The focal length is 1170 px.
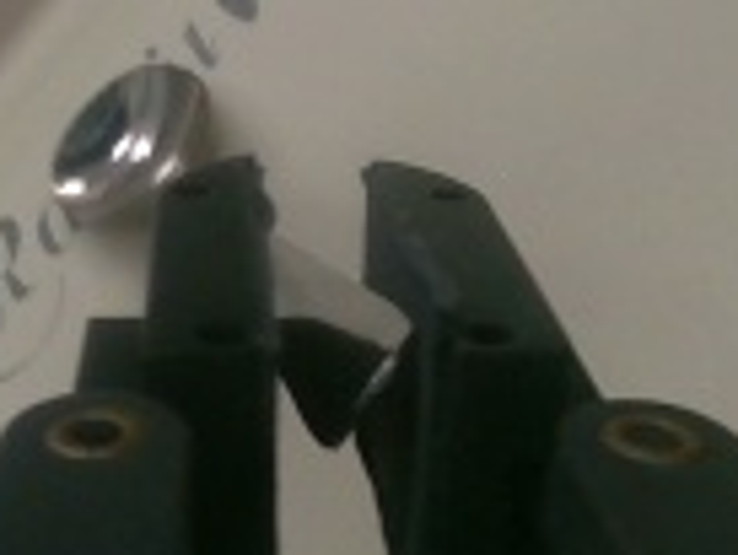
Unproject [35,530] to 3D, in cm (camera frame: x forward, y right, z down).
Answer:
(6.7, -2.0, 1.5)

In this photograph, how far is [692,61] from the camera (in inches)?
7.83

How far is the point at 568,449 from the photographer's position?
3.15 inches

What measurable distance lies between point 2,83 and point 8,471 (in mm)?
199

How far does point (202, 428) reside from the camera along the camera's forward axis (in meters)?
0.087

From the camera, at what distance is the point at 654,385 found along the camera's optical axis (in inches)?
6.94

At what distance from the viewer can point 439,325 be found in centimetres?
9.2

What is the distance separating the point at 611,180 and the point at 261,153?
0.065 metres

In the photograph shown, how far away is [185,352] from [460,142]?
12.7 cm

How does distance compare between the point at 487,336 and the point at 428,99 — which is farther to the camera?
the point at 428,99

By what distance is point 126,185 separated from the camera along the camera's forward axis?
22.0cm

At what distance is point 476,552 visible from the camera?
0.297 feet

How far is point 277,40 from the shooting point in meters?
0.233

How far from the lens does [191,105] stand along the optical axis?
0.744 ft

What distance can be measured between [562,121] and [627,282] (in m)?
0.033

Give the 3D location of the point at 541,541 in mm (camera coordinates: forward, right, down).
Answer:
(90, 13, 20)

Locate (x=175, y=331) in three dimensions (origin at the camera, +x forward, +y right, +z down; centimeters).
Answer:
(8.9, -1.5, 0.4)

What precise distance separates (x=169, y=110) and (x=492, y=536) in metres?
0.152

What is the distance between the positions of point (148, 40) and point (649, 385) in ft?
0.423
